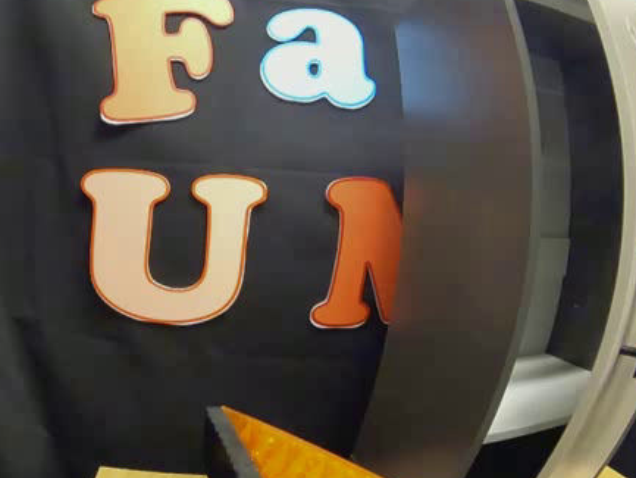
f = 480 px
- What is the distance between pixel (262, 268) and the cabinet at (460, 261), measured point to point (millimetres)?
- I get 405 millimetres.
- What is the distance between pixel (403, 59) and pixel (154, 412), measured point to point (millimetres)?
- I get 895 millimetres.
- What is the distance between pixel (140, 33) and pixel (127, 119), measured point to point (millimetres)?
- I get 209 millimetres.
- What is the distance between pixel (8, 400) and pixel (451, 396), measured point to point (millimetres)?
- I get 818 millimetres.
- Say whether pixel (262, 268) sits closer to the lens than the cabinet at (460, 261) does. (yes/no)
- no
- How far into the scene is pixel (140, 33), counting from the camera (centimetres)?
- Estimated at 79.5 centimetres.
